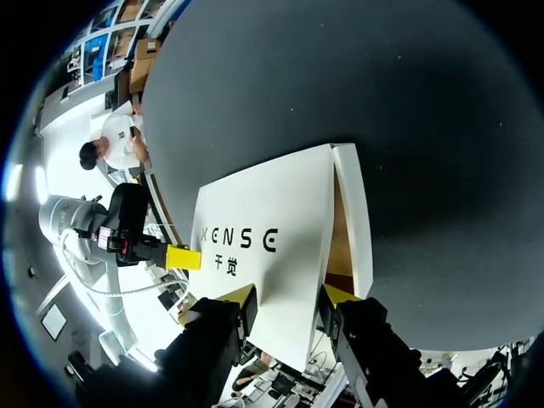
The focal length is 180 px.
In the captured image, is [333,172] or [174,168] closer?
[333,172]

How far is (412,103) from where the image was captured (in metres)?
0.081

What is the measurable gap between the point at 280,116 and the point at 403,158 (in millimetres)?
115

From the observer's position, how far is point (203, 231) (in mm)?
228

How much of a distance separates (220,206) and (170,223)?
1242 millimetres

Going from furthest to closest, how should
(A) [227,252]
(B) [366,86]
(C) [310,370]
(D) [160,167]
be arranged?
(C) [310,370] → (D) [160,167] → (A) [227,252] → (B) [366,86]

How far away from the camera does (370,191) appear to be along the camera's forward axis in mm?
134

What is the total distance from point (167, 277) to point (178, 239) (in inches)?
78.30

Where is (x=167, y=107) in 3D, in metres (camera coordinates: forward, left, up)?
(0.280, 0.262, 0.246)

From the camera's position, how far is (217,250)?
0.610 ft

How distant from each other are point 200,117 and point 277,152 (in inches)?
6.33

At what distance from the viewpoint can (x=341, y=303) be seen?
0.080 m

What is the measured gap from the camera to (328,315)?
8.7cm

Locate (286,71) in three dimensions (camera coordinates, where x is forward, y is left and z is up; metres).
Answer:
(0.123, -0.002, 0.132)

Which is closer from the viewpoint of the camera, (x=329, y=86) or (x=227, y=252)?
(x=329, y=86)

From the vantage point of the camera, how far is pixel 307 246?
0.108 metres

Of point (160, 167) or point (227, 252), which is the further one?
point (160, 167)

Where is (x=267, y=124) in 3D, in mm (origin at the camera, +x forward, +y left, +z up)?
(164, 18, 94)

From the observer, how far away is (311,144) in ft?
0.482

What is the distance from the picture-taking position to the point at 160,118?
329 mm

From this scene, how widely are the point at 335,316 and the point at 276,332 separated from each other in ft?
0.209

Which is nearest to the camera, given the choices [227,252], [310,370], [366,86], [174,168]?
[366,86]

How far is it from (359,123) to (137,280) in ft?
11.546
